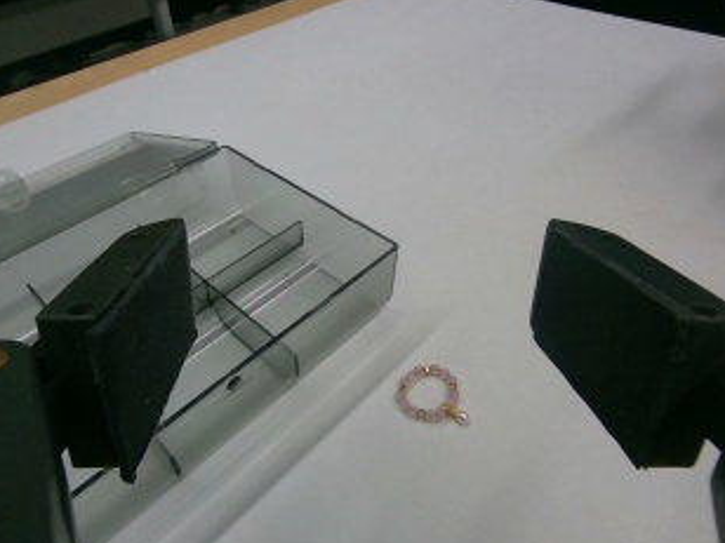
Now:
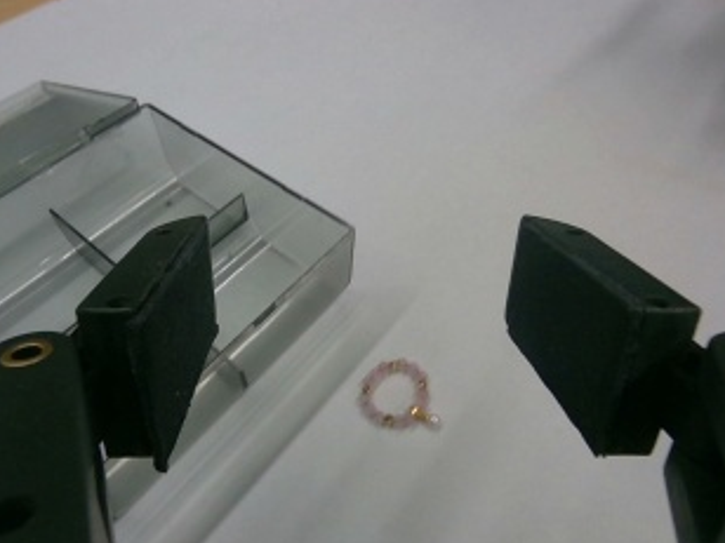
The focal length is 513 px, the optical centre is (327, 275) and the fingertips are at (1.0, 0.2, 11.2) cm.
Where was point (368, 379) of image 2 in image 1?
[405, 380]
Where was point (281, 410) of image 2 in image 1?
[325, 401]
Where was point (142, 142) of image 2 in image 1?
[217, 178]
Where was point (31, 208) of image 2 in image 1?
[123, 223]
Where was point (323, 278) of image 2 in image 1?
[365, 292]
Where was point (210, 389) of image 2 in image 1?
[260, 380]
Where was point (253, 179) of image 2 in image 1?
[312, 207]
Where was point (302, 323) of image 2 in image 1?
[346, 331]
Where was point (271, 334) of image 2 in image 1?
[316, 338]
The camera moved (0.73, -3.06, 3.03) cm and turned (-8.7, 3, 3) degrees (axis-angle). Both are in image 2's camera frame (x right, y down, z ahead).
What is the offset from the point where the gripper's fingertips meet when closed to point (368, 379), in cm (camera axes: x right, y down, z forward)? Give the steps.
In image 1: (405, 380)
Lens distortion: small
Corrected for the turn = (405, 380) rotated by (8.7, -3, -3) degrees = (380, 297)
Shift in y = 297 - 379 = -82 px
Pixels from centre = 297 - 275 = 22 px
Depth = (focal length × move down - pixels from centre × move ahead) / shift = (513 × (-3.06) - 22 × 3.03) / (-82) = (-1569.78 - 66.66) / (-82) = -1636.44 / (-82) = 20.0 cm
Right of the camera = (x - centre x) × depth / focal length = (368 - 327) × 20.0 / 513 = 1.6 cm
Down from the camera = (y - centre y) × depth / focal length = (379 - 275) × 20.0 / 513 = 4.1 cm
Offset = (right, down, depth) - fingertips = (1.6, 4.1, 20.0) - (1.0, 0.2, 11.2) = (0.6, 3.9, 8.8) cm
Would the fingertips close on that exact spot? no
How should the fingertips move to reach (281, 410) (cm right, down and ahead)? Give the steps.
In image 1: (325, 401)
Lens distortion: small
Corrected for the turn = (325, 401) rotated by (8.7, -3, -3) degrees = (303, 322)
Shift in y = 322 - 410 = -88 px
Pixels from centre = 322 - 275 = 47 px
Depth = (focal length × move down - pixels from centre × move ahead) / shift = (513 × (-3.06) - 47 × 3.03) / (-88) = (-1569.78 - 142.41) / (-88) = -1712.19 / (-88) = 19.5 cm
Right of the camera = (x - centre x) × depth / focal length = (281 - 327) × 19.5 / 513 = -1.7 cm
Down from the camera = (y - centre y) × depth / focal length = (410 - 275) × 19.5 / 513 = 5.1 cm
Offset = (right, down, depth) - fingertips = (-1.7, 5.1, 19.5) - (1.0, 0.2, 11.2) = (-2.7, 4.9, 8.3) cm
Would the fingertips close on that exact spot? no
